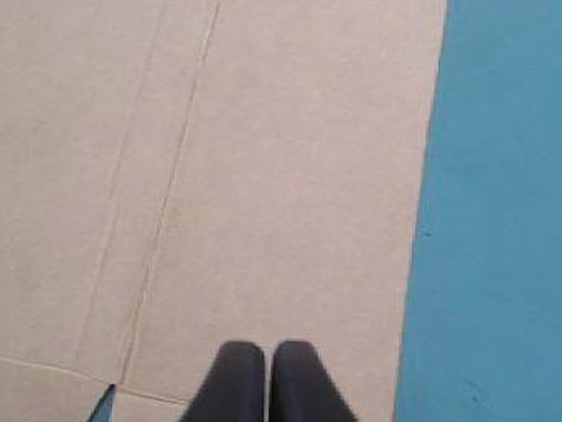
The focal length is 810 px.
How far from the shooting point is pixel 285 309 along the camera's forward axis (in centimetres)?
30.5

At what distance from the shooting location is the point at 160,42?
333 millimetres

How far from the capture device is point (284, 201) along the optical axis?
0.319 metres

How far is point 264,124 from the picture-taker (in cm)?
32.8

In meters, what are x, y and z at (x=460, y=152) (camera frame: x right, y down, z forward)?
(0.074, -0.024, 0.336)

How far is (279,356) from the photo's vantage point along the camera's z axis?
113mm

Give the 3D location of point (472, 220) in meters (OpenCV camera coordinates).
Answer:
(0.076, 0.004, 0.327)

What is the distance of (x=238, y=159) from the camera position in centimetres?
32.2

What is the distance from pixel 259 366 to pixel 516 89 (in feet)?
0.886

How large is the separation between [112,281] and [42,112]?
0.074m

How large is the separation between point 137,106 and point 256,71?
0.168 ft

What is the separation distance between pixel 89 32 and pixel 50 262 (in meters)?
0.098

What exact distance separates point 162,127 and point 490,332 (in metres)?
0.149

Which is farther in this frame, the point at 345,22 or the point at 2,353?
the point at 345,22

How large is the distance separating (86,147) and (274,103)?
78 millimetres

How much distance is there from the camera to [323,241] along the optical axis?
31.6 cm

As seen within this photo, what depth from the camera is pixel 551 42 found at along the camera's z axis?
35.9 cm

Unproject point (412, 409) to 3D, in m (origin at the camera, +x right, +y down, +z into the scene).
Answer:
(0.048, 0.072, 0.300)

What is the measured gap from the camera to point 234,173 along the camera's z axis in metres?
0.319
